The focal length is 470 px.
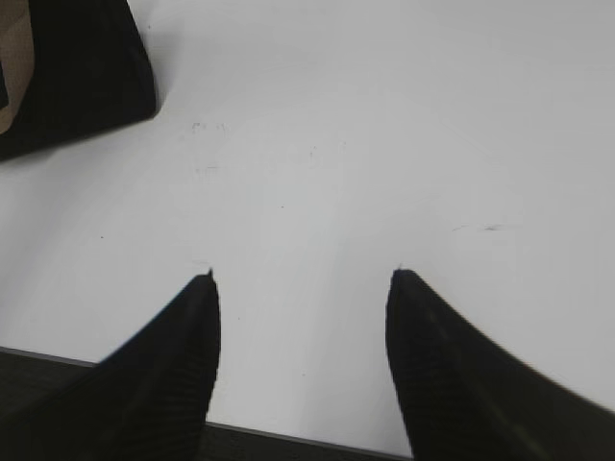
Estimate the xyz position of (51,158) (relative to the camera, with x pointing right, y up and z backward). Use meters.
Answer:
(-0.243, 0.051, -0.447)

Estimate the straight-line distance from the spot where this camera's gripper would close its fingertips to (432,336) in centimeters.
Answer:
4.1

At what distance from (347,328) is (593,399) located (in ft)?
0.55

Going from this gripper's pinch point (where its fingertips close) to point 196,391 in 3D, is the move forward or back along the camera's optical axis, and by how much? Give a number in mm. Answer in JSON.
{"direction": "back", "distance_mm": 23}

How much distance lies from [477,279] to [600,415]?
0.31 metres

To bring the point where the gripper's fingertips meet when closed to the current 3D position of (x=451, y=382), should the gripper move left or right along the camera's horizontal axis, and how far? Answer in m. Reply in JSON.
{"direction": "right", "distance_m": 0.024}

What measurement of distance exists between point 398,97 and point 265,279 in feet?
0.78

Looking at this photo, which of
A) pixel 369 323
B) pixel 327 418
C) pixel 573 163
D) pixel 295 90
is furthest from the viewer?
pixel 295 90

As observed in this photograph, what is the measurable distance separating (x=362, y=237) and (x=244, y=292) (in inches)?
4.14

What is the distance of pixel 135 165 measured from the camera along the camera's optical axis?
17.31 inches

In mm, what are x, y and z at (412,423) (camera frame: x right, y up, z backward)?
(22, -45, -102)

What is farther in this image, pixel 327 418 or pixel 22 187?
pixel 22 187

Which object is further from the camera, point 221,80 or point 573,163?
point 221,80

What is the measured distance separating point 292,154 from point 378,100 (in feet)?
0.36

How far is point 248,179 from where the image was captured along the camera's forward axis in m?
0.43

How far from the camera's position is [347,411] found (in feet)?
1.02

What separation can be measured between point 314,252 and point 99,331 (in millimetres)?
171

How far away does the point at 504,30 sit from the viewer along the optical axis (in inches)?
21.15

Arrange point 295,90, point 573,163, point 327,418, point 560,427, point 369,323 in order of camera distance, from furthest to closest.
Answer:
point 295,90
point 573,163
point 369,323
point 327,418
point 560,427

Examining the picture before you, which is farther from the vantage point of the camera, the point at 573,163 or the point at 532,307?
the point at 573,163

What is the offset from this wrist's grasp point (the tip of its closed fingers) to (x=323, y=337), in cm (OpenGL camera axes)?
(1.1, -6.4, -21.9)

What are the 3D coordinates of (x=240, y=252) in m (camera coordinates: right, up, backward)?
(-0.056, -0.032, -0.383)

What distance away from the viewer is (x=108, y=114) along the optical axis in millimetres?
448

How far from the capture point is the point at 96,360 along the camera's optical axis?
1.103 feet

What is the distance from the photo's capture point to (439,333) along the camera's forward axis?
0.09m

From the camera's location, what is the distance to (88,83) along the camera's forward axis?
423mm

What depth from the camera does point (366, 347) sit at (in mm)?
335
